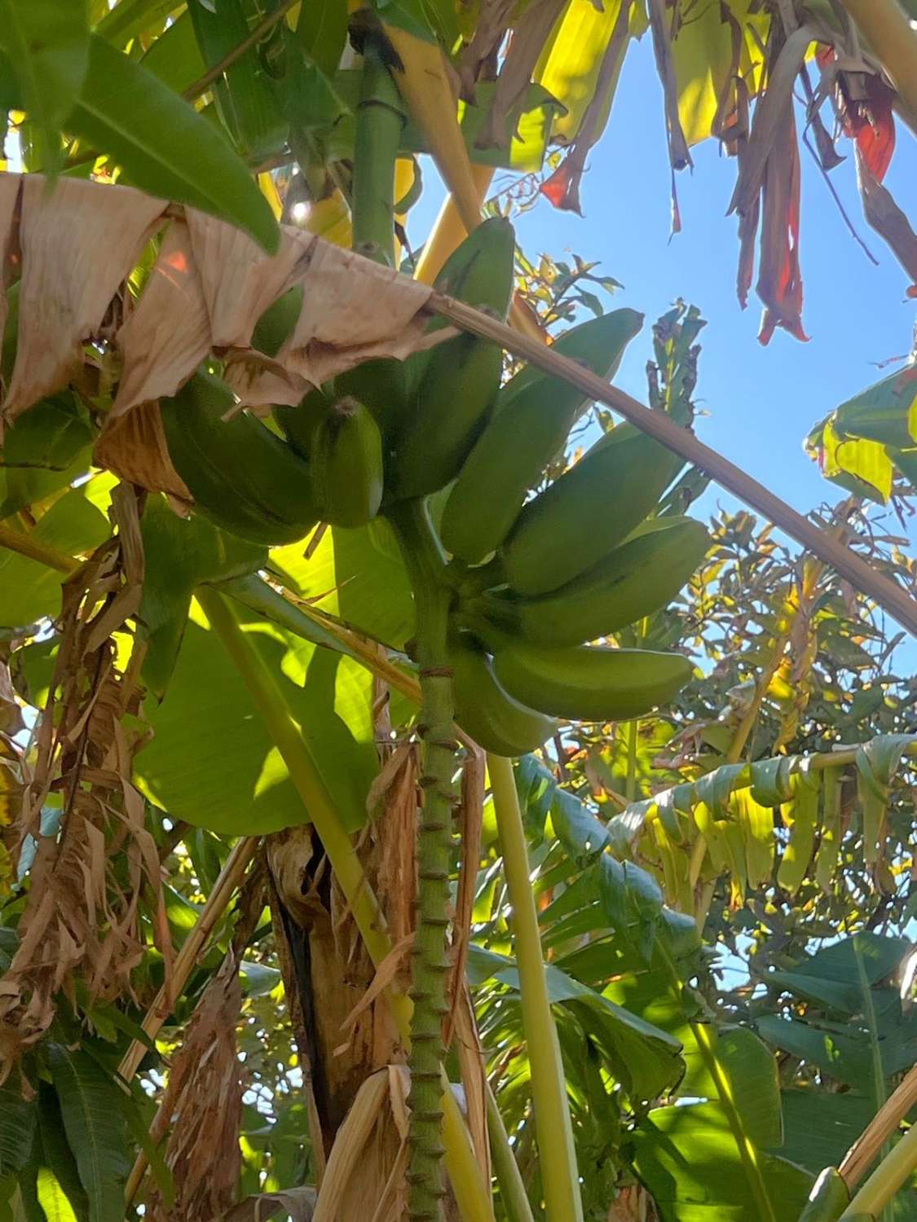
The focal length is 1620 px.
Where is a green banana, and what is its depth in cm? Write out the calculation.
Pixel: (457, 369)
Edge pixels: (421, 494), (501, 220)
Size in pixels = √((501 − 421)² + (494 − 220)²) = 285 px
Actual size ≈ 16.0 cm
Depth = focal length × actual size ÷ size in pixels = 1620 × 16.0 ÷ 285 = 90.9 cm
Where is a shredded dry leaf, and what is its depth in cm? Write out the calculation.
Pixel: (165, 325)
Edge pixels: (143, 401), (185, 222)
Size in pixels = √((185 − 143)² + (401 − 222)²) = 184 px
Actual size ≈ 9.1 cm
Depth = focal length × actual size ÷ size in pixels = 1620 × 9.1 ÷ 184 = 80.1 cm
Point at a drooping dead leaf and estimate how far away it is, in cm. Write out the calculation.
Pixel: (782, 237)
Edge pixels: (767, 342), (789, 107)
Size in pixels = √((789 − 767)² + (342 − 107)²) = 236 px
Actual size ≈ 17.5 cm
Depth = focal length × actual size ÷ size in pixels = 1620 × 17.5 ÷ 236 = 120.1 cm
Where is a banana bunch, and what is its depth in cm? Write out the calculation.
Pixel: (472, 505)
Edge pixels: (256, 340), (689, 662)
Size in pixels = √((689 − 256)² + (662 − 340)²) = 540 px
Actual size ≈ 30.6 cm
Depth = focal length × actual size ÷ size in pixels = 1620 × 30.6 ÷ 540 = 91.8 cm
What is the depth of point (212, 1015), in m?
1.363
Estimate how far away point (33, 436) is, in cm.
100.8
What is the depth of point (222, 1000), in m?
1.379
